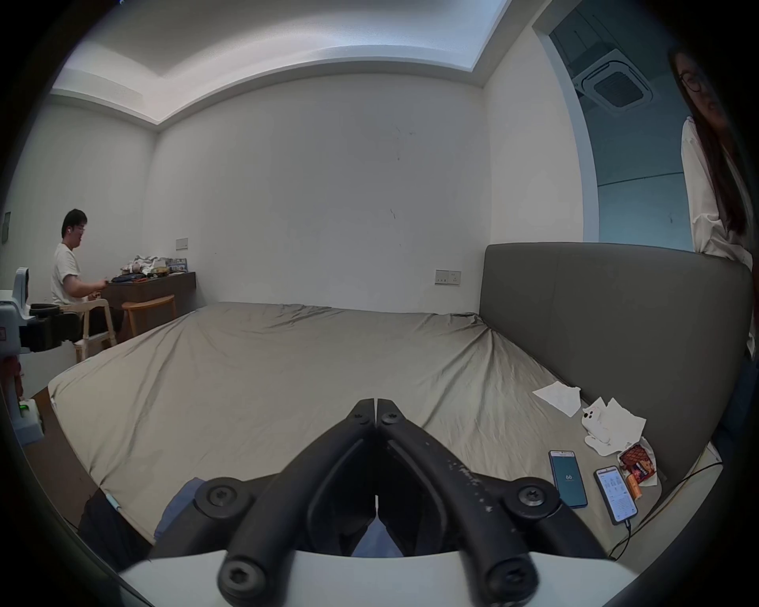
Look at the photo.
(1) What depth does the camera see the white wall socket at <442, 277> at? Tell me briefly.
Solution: Somewhere near 145.9 cm.
